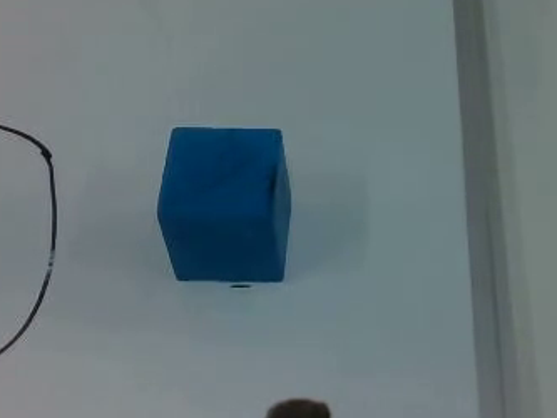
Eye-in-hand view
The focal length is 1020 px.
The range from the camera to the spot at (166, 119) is 52.4 cm.
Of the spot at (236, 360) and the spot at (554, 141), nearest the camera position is the spot at (236, 360).
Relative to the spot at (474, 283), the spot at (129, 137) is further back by 7.8 cm.
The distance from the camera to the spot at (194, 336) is 43.8 cm.
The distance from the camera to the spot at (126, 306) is 45.2 cm.
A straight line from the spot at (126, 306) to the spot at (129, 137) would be 10.3 cm long.
